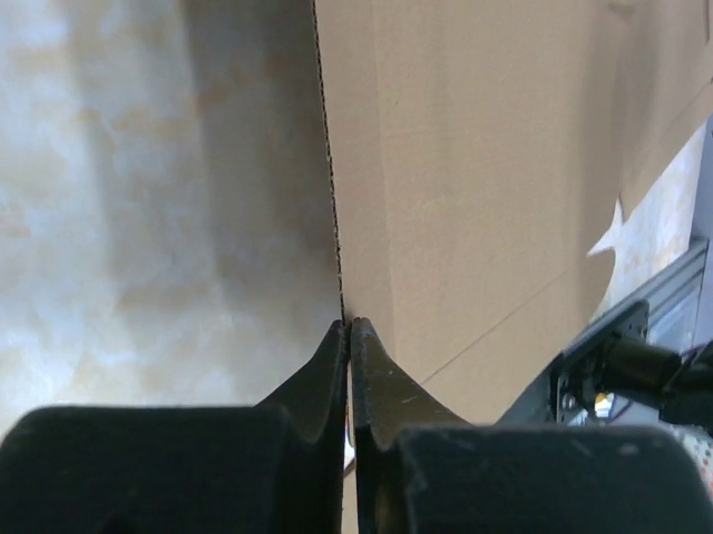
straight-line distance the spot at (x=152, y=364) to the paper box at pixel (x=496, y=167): 19.7 cm
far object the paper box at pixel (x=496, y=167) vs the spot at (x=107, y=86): the paper box at pixel (x=496, y=167)
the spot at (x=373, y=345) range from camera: 12.0 cm
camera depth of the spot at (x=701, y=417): 40.8 cm
